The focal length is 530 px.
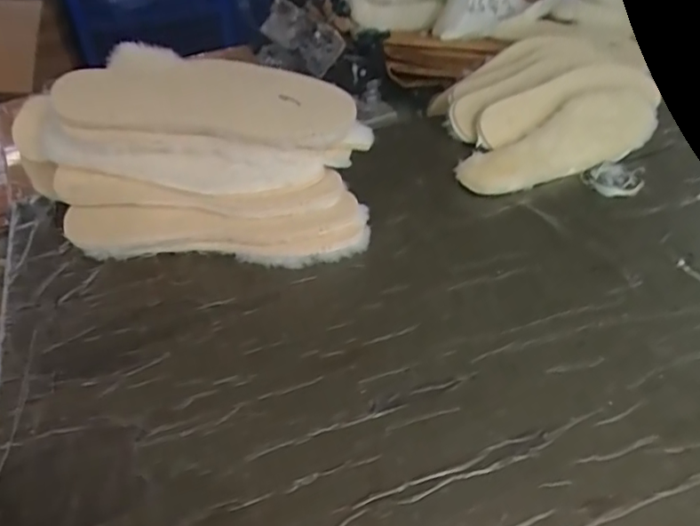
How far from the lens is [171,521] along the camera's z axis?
34.0 centimetres

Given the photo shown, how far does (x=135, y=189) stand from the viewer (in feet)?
1.666

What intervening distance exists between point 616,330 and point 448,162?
273 millimetres

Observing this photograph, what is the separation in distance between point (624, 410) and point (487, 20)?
681 millimetres

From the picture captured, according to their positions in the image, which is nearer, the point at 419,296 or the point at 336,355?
the point at 336,355

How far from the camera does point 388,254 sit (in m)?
0.530

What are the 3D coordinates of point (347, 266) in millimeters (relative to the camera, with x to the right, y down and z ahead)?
(-2, 4, 519)

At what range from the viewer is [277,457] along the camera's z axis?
37.6 centimetres

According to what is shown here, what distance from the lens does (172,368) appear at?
42.9cm

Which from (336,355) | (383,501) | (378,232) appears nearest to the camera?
(383,501)

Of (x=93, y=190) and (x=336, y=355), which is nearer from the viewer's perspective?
(x=336, y=355)

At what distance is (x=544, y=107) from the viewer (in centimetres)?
66.0

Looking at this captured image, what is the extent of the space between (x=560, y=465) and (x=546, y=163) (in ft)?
1.205

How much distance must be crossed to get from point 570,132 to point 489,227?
195 mm

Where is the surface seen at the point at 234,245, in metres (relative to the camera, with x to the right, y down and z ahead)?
(-0.113, -0.017, 0.521)

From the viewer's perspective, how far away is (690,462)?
376 millimetres

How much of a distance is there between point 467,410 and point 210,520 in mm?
198

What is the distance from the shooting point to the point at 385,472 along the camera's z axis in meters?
0.370

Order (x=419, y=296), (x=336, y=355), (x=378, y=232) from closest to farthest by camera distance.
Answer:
(x=336, y=355) → (x=419, y=296) → (x=378, y=232)

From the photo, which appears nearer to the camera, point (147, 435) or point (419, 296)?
point (147, 435)

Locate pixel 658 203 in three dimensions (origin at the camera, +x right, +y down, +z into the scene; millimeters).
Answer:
(341, -66, 588)

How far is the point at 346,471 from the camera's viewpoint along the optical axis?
0.370 metres

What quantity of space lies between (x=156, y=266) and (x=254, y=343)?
14.3 cm
